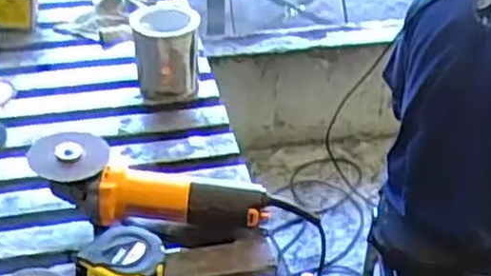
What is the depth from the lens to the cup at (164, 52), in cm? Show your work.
Edges: (164, 3), (164, 101)
True span across the line of sight ≈ 15.1 cm
Apparent span = 101 - 3 = 98 px
Focal length ≈ 720 px
Depth = focal length * true span / apparent span = 720 * 15.1 / 98 = 110.9 cm
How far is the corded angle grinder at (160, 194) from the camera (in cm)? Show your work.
Edges: (26, 154), (259, 225)
True span across the line of sight ≈ 29.9 cm
Apparent span = sqrt((259 - 26)^2 + (225 - 154)^2) = 244 px
Depth = focal length * true span / apparent span = 720 * 29.9 / 244 = 88.2 cm
